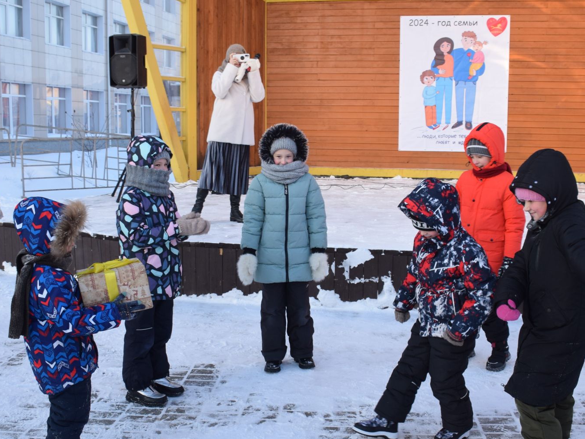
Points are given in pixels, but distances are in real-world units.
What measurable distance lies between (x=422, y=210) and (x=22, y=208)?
1.49m

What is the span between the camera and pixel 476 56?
11.7 meters

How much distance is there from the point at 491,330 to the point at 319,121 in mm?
8655

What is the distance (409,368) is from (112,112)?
25.2 m

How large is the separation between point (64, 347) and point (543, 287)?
171 centimetres

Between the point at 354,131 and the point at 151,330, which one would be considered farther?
the point at 354,131

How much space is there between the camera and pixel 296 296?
12.9 feet

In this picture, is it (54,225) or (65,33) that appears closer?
(54,225)

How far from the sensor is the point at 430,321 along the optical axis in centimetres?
290

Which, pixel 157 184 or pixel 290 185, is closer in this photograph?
pixel 157 184

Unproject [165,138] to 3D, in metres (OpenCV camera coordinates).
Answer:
(-1.73, -1.11, 9.72)

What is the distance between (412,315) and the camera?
4.87 meters

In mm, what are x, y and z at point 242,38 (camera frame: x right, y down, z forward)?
(-789, -2876, 11317)

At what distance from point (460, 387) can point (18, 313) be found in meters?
1.76

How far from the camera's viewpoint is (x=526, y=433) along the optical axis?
263 centimetres

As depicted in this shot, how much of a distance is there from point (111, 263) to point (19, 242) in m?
3.98

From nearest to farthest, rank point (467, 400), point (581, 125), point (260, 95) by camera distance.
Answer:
point (467, 400) → point (260, 95) → point (581, 125)

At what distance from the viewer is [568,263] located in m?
2.45

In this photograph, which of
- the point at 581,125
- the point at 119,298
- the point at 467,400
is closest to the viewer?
the point at 119,298

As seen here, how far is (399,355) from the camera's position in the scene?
426cm

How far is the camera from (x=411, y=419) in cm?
327

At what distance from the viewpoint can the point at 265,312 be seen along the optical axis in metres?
3.94

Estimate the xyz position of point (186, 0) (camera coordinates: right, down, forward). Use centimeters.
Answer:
(-148, -306, 996)
